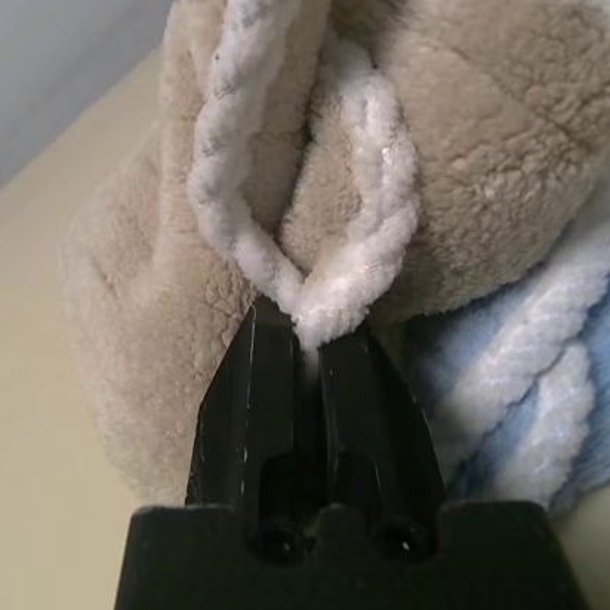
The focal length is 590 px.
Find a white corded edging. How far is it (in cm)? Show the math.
Pixel: (569, 283)
Edges: (514, 313), (562, 347)
Span in the image = √((562 - 514)² + (347 - 313)²) = 59 px
Physical span ≈ 1.1 cm
Distance = focal length · physical span / span in the image = 590 · 1.1 / 59 = 11.0 cm
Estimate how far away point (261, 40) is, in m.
0.093
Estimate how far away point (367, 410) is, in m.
0.086
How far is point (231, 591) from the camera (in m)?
0.061
